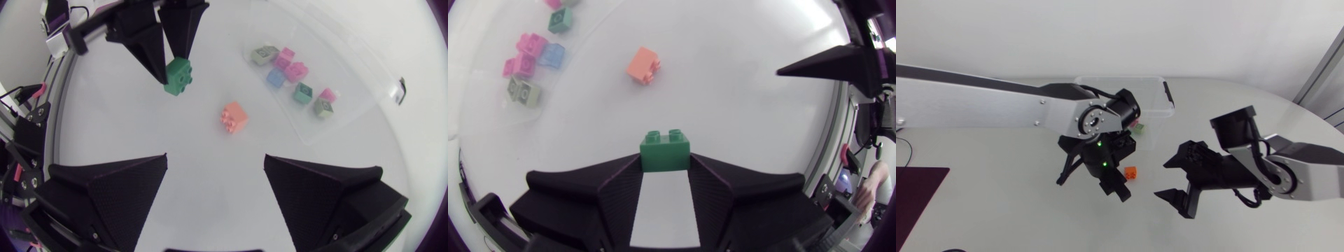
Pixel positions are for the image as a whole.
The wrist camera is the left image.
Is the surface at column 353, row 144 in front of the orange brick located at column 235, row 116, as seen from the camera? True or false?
False.
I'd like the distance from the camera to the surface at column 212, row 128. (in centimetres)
22.4 centimetres, roughly.
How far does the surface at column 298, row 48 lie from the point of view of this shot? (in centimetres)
Its depth is about 19.8 centimetres.
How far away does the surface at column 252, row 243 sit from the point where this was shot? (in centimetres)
Looks like 14.6 centimetres.
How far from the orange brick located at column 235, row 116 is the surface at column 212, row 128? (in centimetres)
The distance is about 4.0 centimetres.
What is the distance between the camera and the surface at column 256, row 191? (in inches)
Looks like 7.2 inches.
